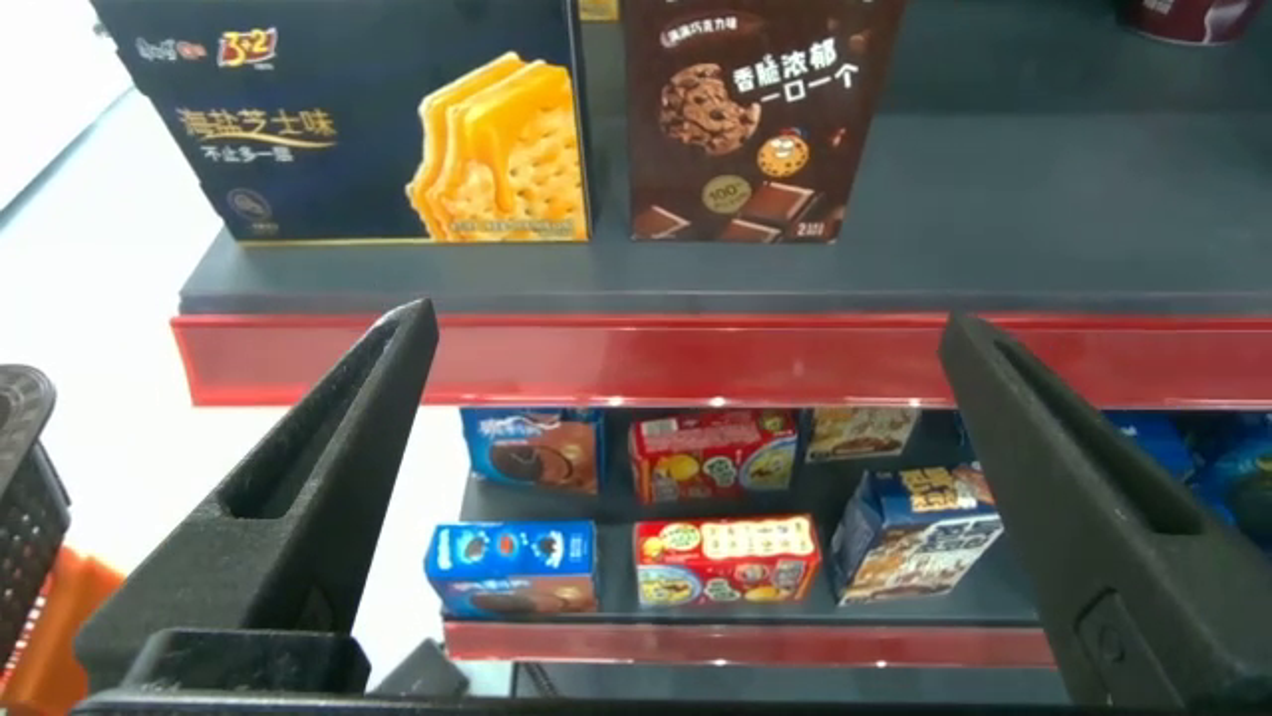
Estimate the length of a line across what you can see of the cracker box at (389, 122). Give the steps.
Real span ≈ 16.9 cm
Opposite edges: (165, 122), (585, 122)
Span in the image = 585 − 165 = 420 px
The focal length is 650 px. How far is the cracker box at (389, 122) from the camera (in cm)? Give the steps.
Depth = focal length × real span / span in the image = 650 × 16.9 / 420 = 26.2 cm
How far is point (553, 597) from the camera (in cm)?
55.9
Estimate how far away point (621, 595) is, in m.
0.598
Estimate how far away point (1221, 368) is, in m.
0.269
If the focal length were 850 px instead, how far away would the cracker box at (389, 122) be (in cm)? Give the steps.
Depth = focal length × real span / span in the image = 850 × 16.9 / 420 = 34.2 cm
